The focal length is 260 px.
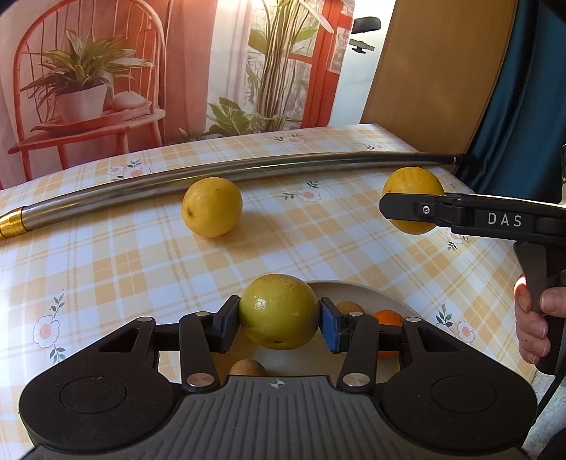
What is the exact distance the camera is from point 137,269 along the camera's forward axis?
0.212 metres

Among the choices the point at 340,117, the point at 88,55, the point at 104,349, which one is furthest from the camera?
the point at 340,117

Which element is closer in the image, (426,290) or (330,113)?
(426,290)

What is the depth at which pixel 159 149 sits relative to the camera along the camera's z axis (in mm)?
372

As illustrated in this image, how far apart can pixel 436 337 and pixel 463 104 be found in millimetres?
707

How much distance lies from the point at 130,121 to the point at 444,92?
2.619ft

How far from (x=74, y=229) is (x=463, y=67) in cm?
82.8

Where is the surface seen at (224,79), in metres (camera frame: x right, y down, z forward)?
(-0.136, -0.409, 0.579)

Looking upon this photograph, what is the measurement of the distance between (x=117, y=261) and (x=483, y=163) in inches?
33.06

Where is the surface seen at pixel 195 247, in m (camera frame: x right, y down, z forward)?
(-0.078, 0.007, 0.242)

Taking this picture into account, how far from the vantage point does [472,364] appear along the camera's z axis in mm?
55

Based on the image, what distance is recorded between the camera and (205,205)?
21.7 cm

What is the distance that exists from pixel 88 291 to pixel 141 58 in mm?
553

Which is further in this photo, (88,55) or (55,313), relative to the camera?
(88,55)

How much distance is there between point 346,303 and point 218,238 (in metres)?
0.136

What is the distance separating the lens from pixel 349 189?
14.03 inches

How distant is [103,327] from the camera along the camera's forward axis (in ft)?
0.549

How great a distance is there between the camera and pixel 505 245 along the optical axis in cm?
34.1

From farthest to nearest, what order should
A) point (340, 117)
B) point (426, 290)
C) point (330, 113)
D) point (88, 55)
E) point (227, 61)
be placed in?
point (340, 117) > point (330, 113) > point (227, 61) > point (88, 55) > point (426, 290)

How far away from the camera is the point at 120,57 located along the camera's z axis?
1.365 ft

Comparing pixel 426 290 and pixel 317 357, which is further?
pixel 426 290

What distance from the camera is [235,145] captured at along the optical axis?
15.87 inches

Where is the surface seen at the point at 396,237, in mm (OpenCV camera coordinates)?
(143, -3, 300)
